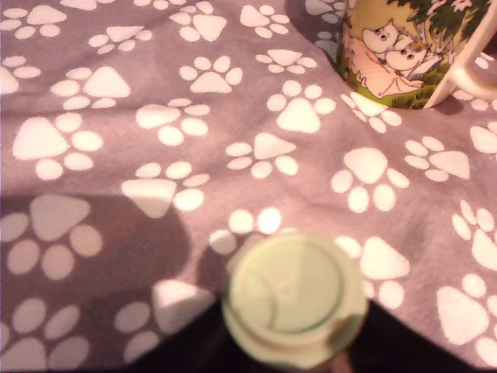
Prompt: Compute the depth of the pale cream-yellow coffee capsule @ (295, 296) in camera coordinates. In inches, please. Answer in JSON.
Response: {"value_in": 3.5}

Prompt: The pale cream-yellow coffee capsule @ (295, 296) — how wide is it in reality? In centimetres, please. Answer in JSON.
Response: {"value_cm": 3.3}

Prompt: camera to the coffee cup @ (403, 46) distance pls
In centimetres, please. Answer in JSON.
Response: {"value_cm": 18.0}

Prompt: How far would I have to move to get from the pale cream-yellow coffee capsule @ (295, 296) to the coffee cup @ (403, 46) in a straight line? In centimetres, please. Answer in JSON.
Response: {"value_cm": 14.2}

